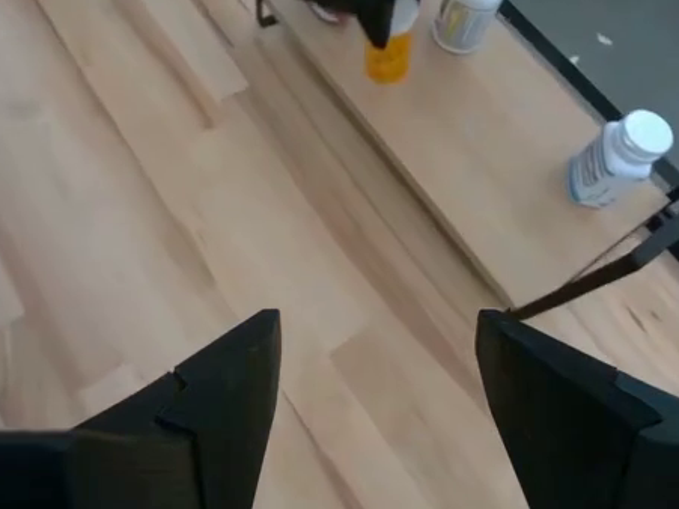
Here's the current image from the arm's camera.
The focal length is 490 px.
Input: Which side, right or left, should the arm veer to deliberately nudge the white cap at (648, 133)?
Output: right
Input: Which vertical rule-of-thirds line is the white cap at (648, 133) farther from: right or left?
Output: left
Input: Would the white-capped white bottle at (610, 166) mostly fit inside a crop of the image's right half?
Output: yes
